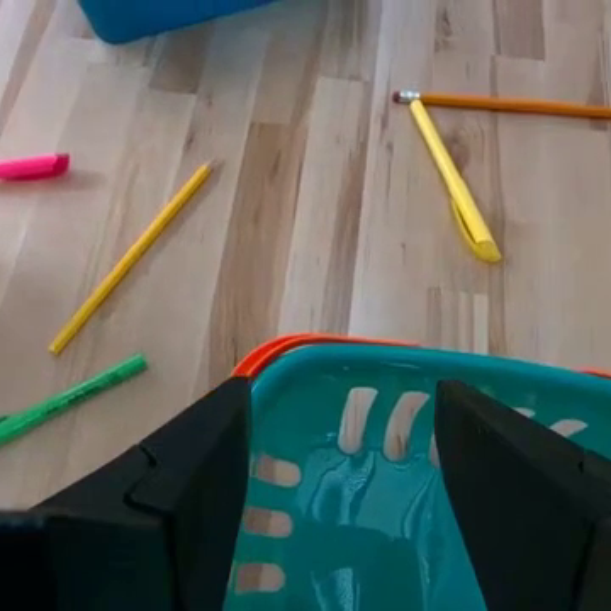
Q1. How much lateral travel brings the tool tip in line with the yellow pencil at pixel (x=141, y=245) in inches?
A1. 4.7 inches left

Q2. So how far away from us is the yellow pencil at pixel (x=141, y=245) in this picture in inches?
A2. 14.4 inches

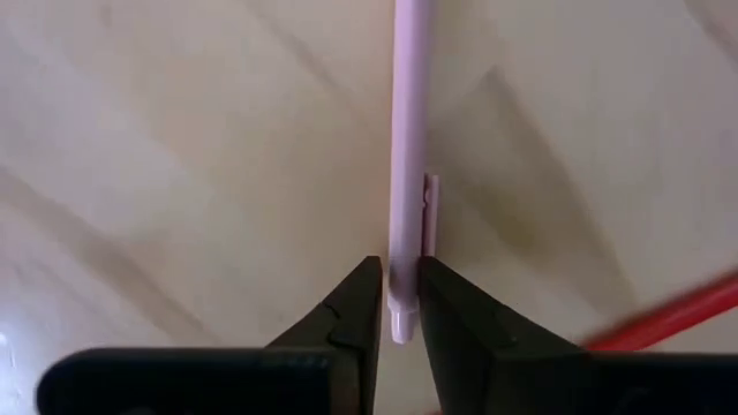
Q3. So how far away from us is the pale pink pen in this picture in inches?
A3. 3.9 inches

